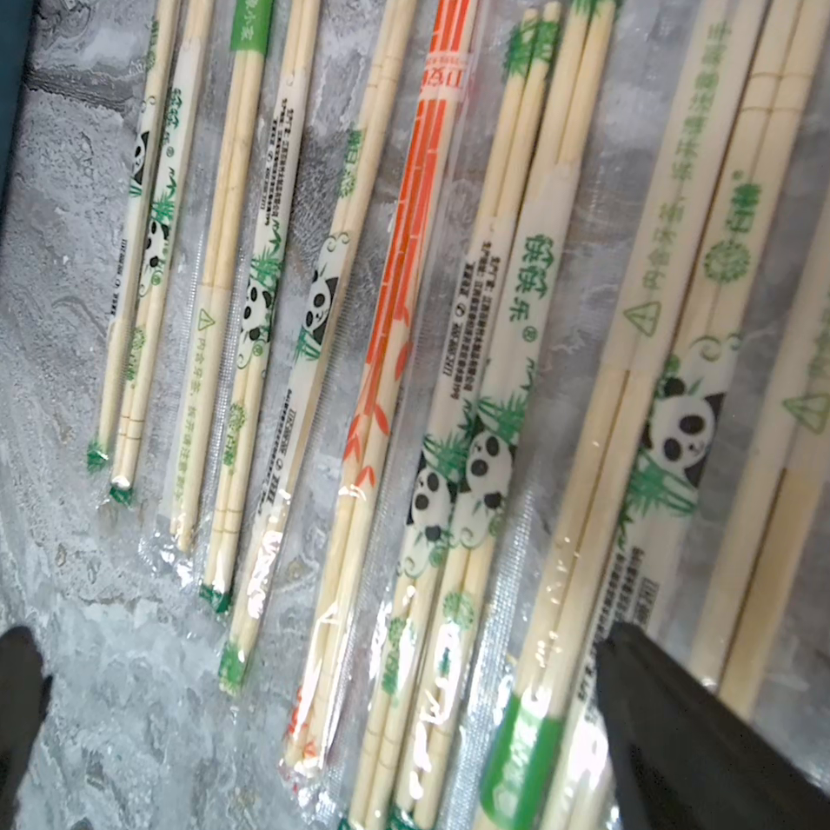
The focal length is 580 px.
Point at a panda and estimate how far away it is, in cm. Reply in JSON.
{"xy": [680, 431], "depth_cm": 11.8}
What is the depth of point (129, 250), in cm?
21.6
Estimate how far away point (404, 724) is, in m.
0.149
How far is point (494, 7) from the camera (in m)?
0.151
